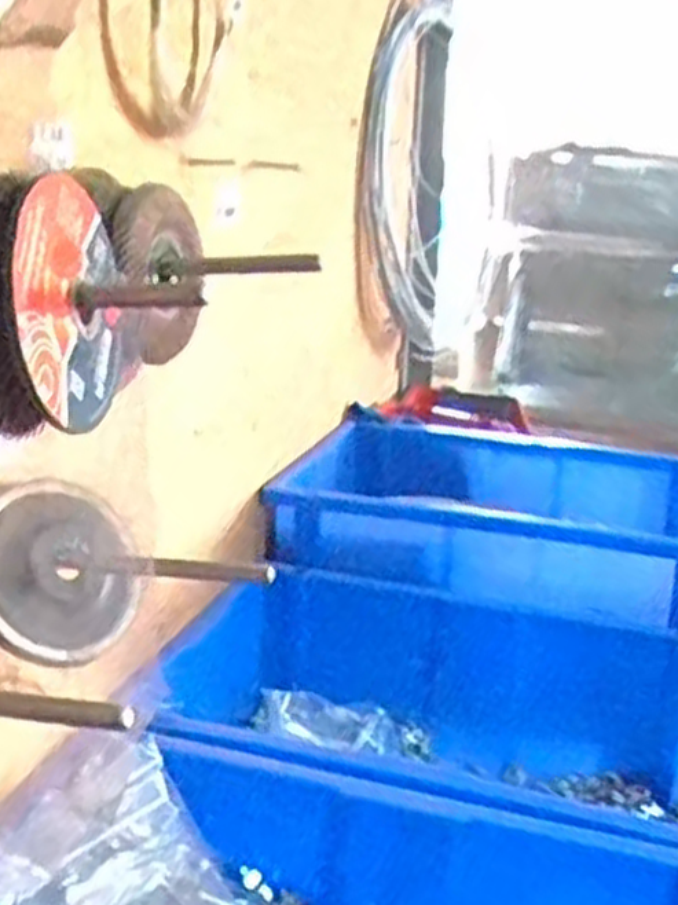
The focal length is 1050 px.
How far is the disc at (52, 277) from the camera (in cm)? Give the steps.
Endpoints: (57, 173), (75, 434)
Real span: about 10.4 cm
Apparent span = sqrt((75 - 57)^2 + (434 - 173)^2) = 262 px
Depth = focal length * real span / apparent span = 1050 * 10.4 / 262 = 41.7 cm
